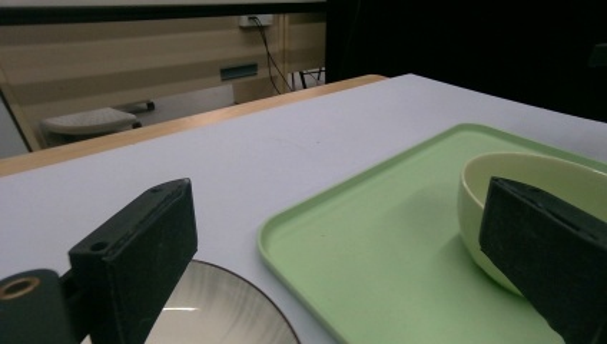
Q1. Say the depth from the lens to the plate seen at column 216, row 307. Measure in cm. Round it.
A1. It's roughly 18 cm from the lens.

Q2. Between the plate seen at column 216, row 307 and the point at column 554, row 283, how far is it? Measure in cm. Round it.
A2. I get 16 cm.

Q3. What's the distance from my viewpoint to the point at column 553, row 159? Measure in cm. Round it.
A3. About 24 cm from the camera.

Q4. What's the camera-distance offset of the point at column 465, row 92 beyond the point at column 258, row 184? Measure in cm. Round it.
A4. It's 28 cm deeper.

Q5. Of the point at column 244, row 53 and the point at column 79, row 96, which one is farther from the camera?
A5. The point at column 244, row 53, it's more distant.

